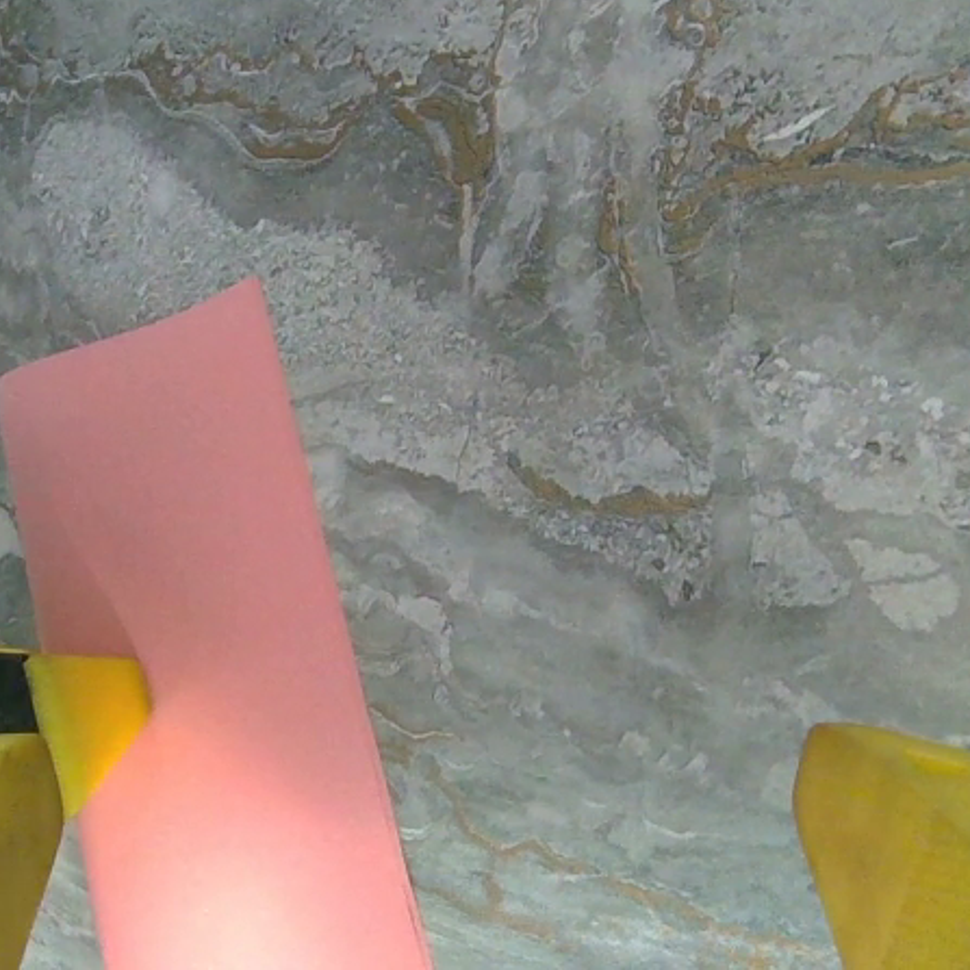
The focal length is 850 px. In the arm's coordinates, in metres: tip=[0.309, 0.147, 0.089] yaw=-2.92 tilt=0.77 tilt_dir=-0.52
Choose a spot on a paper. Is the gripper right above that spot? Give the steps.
Paper: pixel (239, 834)
Spot straight below the gripper: (666, 656)
Gap right in the image ≈ -0.111 m
Gap up in the image ≈ -0.056 m
Image right, in the arm's axes = (cos(yaw), sin(yaw)) = (cos(-2.92), sin(-2.92)) = (-0.976, -0.220)
Image up, in the arm's axes = (-sin(yaw), cos(yaw)) = (0.220, -0.976)
Move = gap right × image right + gap up × image up = -0.111 × (-0.976, -0.220) + (-0.056) × (0.220, -0.976) = (0.096, 0.079) m
Target = tip + move = (0.309, 0.147) + (0.096, 0.079) = (0.405, 0.226) m
Distance to move = √(0.096² + 0.079²) = 0.124 m
Lined up (within 0.02 m)? 0.124 ≥ 0.02, so no
